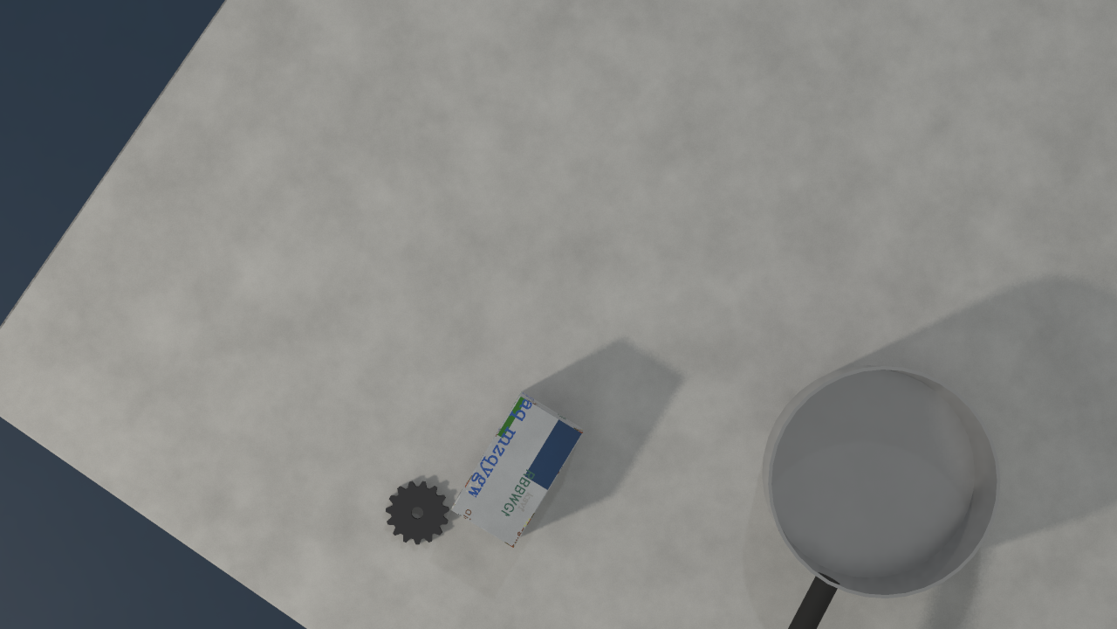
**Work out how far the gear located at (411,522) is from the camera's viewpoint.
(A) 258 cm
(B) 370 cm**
A

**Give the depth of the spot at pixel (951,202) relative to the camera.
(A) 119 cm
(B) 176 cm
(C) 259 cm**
C

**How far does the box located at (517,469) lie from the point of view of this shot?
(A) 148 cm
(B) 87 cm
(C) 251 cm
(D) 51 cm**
C

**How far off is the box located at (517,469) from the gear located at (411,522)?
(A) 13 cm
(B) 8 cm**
A

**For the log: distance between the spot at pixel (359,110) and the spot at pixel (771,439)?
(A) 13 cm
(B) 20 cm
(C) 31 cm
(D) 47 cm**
D

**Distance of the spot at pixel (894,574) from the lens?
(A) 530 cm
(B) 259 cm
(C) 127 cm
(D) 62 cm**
B

